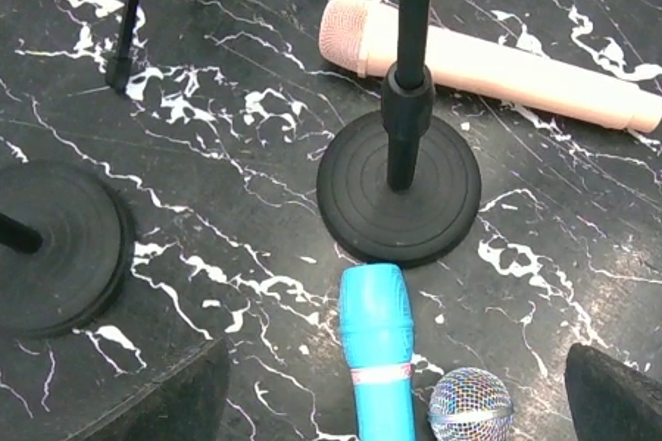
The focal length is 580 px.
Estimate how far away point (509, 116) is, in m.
0.406
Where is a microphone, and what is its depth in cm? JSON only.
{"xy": [358, 28], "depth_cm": 36.3}
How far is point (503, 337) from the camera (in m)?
0.382
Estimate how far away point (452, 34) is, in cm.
37.5
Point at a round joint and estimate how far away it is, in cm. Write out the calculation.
Position in the image: (406, 109)
Endpoints: (381, 102), (433, 102)
Size in pixels = 433 - 381 = 52 px
Actual size ≈ 2.4 cm
Depth = focal length × actual size / size in pixels = 580 × 2.4 / 52 = 26.8 cm
